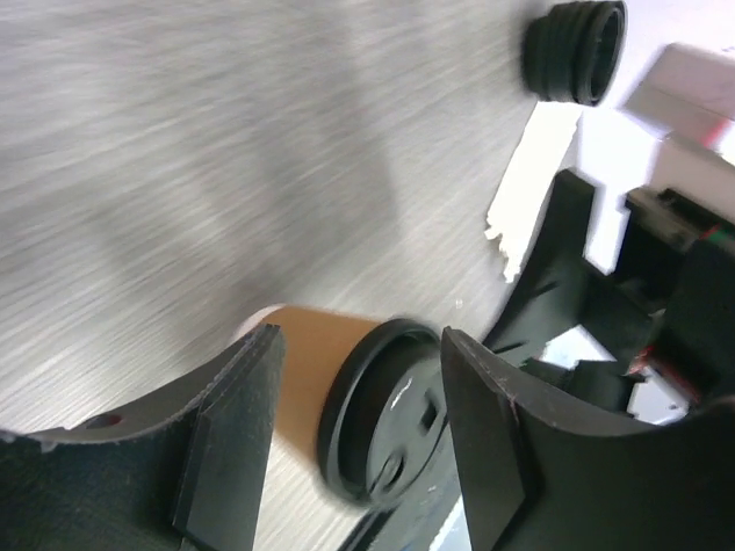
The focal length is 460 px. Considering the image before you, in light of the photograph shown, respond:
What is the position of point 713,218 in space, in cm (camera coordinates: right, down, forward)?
(12.9, -2.1, 16.8)

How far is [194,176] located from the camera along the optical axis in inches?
8.14

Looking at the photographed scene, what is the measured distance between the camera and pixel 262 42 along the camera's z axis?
0.221m

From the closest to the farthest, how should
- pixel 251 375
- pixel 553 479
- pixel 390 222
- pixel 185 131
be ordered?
pixel 553 479 < pixel 251 375 < pixel 185 131 < pixel 390 222

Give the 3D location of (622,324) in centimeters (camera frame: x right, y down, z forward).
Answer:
(12.3, 2.3, 21.6)

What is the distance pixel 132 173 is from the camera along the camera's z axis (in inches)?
7.32

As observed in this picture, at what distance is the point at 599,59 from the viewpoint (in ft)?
1.414

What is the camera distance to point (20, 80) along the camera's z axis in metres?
0.153

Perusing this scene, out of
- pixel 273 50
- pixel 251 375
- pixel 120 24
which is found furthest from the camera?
pixel 273 50

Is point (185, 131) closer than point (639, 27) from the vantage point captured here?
Yes

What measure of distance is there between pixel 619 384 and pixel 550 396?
462 mm

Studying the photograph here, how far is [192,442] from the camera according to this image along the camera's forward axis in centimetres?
7.3

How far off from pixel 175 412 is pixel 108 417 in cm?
1.0

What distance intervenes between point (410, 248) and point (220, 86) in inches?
7.44

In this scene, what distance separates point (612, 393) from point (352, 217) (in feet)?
1.193

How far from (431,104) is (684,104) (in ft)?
0.711

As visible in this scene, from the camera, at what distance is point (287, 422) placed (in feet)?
0.631

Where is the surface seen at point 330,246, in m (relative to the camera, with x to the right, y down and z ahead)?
(-0.023, -0.018, 0.285)

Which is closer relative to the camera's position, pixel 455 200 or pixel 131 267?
pixel 131 267

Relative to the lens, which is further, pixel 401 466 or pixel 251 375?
pixel 401 466

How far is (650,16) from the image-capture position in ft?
1.791

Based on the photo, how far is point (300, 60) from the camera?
0.240 metres

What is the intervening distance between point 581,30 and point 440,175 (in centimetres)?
19.1
